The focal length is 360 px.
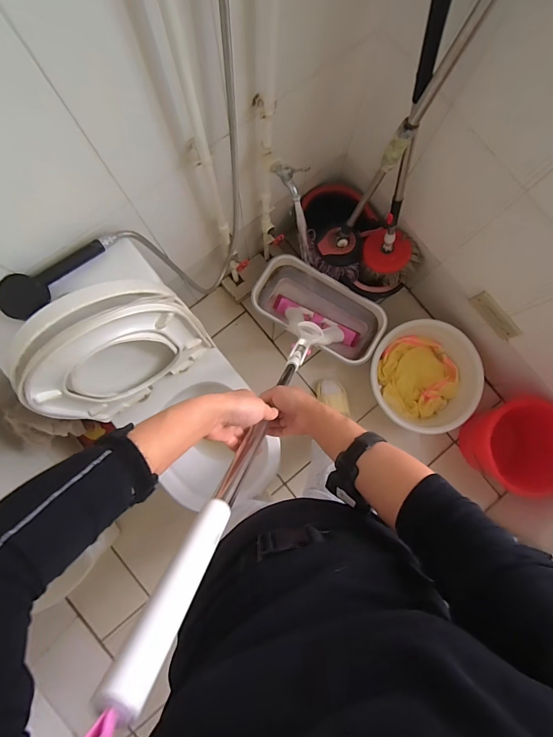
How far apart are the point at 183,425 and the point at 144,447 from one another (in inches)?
1.83

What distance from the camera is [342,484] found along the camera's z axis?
45.4 centimetres

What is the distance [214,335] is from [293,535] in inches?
40.65

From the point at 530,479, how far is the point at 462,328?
1.732 ft

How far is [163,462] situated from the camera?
14.00 inches

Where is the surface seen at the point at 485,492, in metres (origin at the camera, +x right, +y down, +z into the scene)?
(0.738, 0.439, 1.235)

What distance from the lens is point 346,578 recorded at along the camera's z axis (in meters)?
0.306

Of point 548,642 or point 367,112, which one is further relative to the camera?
point 367,112

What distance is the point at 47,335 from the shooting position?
0.565 metres

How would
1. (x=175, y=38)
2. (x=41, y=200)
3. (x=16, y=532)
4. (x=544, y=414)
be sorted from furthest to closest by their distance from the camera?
(x=544, y=414)
(x=41, y=200)
(x=175, y=38)
(x=16, y=532)

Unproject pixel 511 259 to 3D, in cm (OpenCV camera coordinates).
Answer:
(58.3, -26.8, 86.4)

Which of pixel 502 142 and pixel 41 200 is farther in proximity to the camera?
pixel 502 142

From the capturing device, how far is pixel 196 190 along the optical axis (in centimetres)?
82.3

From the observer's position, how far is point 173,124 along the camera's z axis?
24.78 inches

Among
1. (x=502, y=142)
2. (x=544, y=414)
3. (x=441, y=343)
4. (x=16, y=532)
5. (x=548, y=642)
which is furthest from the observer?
(x=441, y=343)

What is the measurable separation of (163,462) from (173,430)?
0.032m

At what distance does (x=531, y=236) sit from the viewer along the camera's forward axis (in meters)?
0.776

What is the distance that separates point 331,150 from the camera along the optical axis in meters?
1.064

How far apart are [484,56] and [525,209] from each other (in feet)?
0.967

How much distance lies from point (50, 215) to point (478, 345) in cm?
121.4

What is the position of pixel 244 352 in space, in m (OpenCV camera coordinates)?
(-0.114, -0.057, 1.329)

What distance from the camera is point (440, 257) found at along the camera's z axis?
106.3cm

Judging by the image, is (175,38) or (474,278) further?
(474,278)
